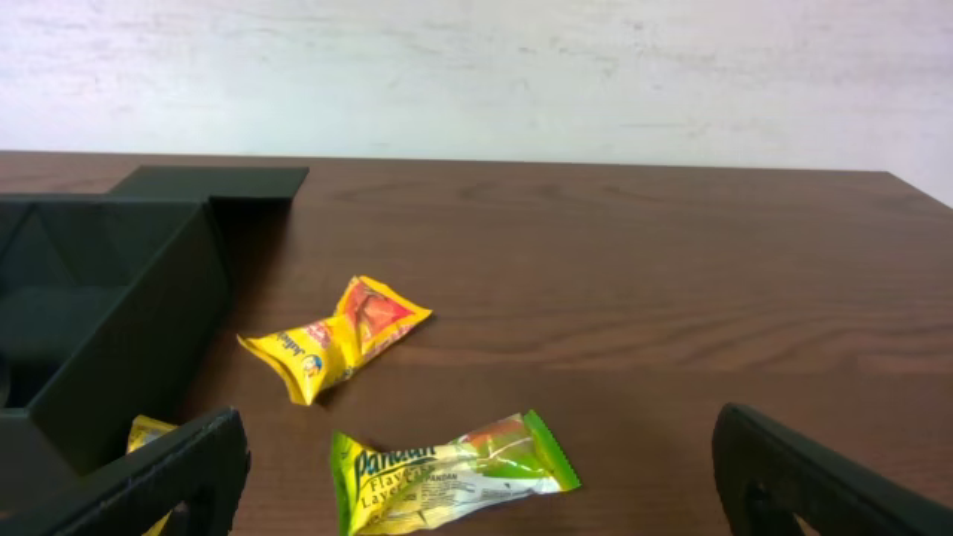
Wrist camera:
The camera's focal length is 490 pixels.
<question>I need to center on the yellow packet at (146, 423). Shift left or right?</question>
<answer>left</answer>
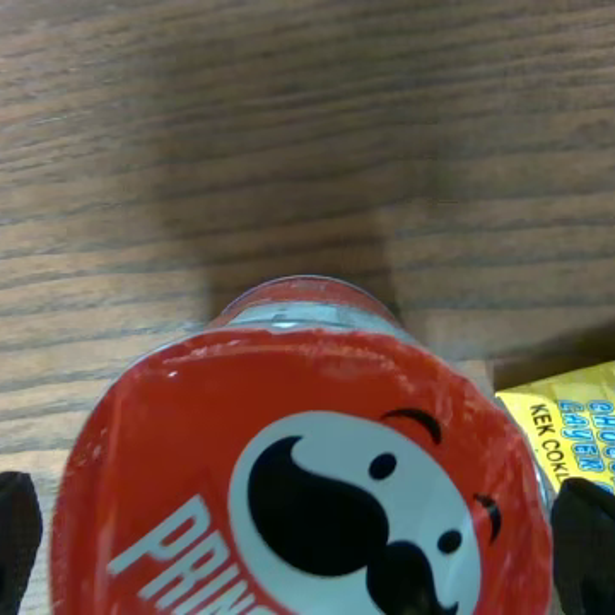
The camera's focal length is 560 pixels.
<question>I need to center on the yellow packet. Shift left or right?</question>
<answer>right</answer>
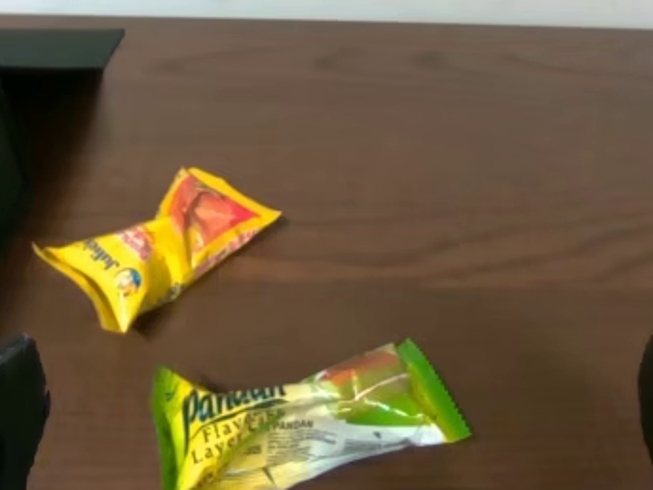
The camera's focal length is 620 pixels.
<question>I need to center on the packet at (259, 439). Shift left or right?</question>
<answer>left</answer>
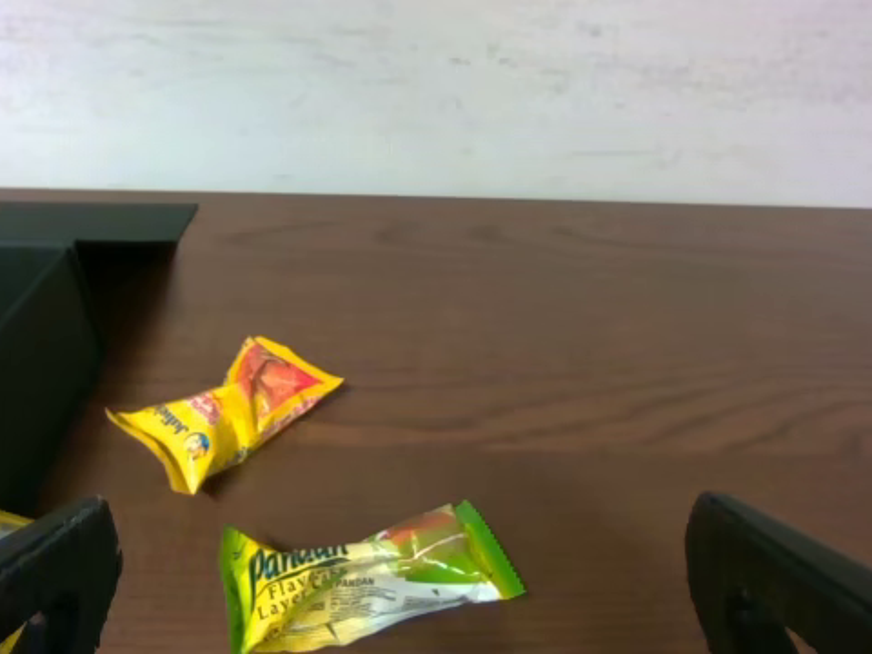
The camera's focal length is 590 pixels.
<question>I need to center on the green packet at (318, 596). Shift left or right?</question>
<answer>left</answer>
